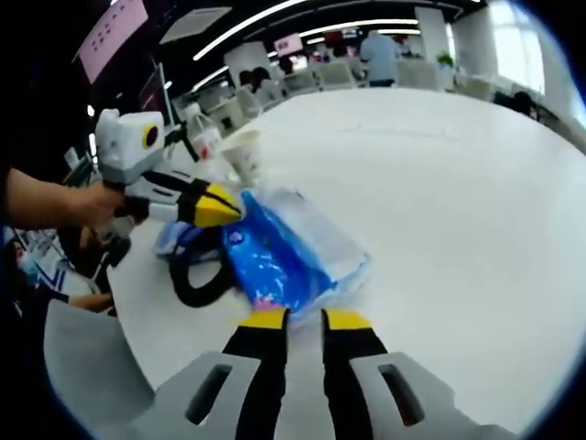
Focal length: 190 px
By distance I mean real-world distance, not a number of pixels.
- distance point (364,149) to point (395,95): 49.6 cm
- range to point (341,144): 34.9 cm
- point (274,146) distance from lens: 43.8 cm
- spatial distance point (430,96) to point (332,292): 81.7 cm
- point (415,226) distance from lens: 18.1 cm
